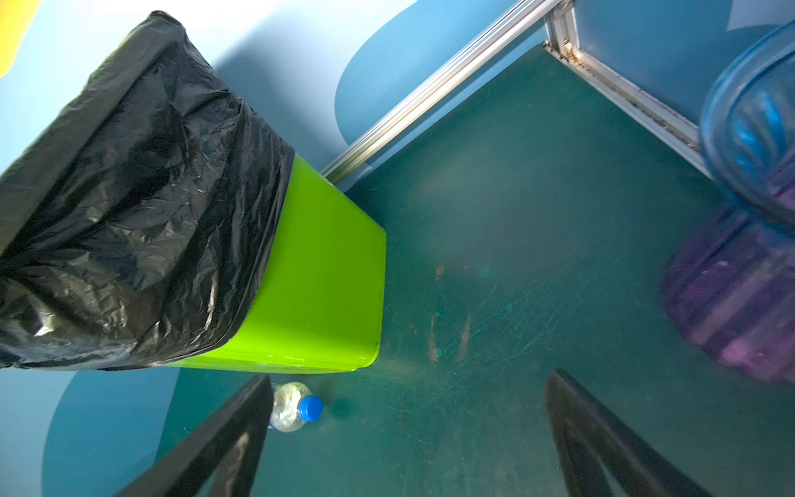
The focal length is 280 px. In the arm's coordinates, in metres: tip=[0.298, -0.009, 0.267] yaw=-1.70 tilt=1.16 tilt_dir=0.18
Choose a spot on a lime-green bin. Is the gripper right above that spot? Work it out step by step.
Lime-green bin: at (310, 328)
Where the gripper would land: (549, 417)
Gap right in the image ≈ -0.205 m
Gap up in the image ≈ 0.084 m
Image right, in the arm's axes = (cos(yaw), sin(yaw)) = (cos(-1.70), sin(-1.70)) = (-0.129, -0.992)
Image up, in the arm's axes = (-sin(yaw), cos(yaw)) = (0.992, -0.129)
Move = gap right · image right + gap up · image up = -0.205 · (-0.129, -0.992) + 0.084 · (0.992, -0.129) = (0.110, 0.193) m
Target = tip + move = (0.298, -0.009) + (0.110, 0.193) = (0.408, 0.184) m
Length of the move = √(0.110² + 0.193²) = 0.222 m
Lined up (within 0.02 m)? 0.222 ≥ 0.02, so no
